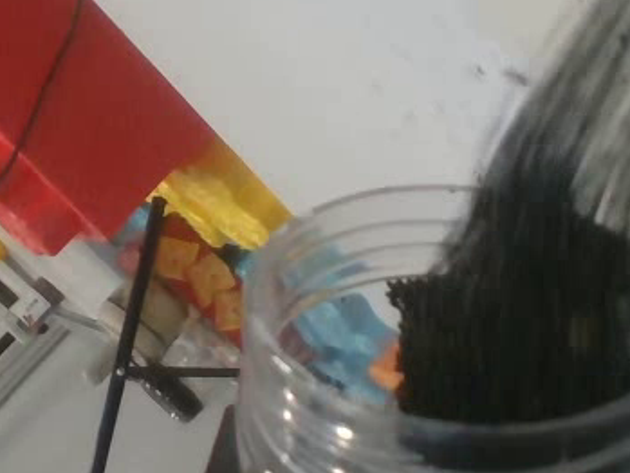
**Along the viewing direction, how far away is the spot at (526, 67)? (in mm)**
396 mm

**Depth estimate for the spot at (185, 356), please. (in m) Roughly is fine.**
1.19 m

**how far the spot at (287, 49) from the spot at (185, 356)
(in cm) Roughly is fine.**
72 cm

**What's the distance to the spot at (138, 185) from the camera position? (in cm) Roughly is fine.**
88 cm

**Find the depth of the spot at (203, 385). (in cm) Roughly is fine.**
114 cm

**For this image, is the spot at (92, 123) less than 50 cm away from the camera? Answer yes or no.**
No

